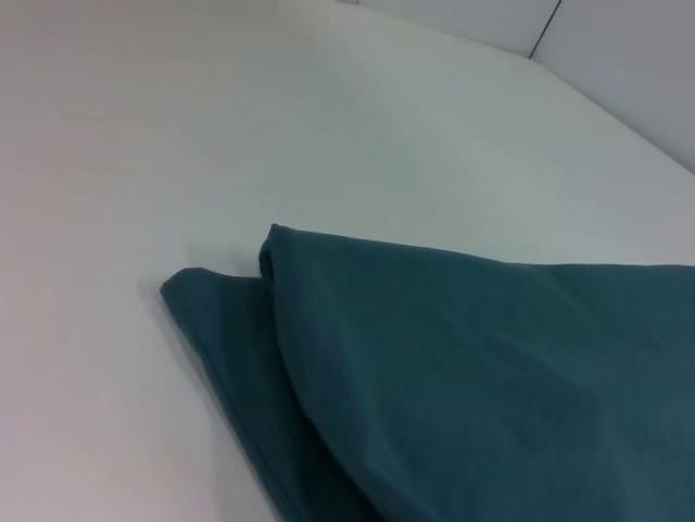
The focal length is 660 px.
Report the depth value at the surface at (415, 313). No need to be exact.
354 millimeters
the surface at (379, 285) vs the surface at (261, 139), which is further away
the surface at (261, 139)
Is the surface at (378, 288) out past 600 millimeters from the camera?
no
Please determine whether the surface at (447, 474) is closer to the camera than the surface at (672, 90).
yes
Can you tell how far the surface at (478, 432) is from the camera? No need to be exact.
293 millimeters
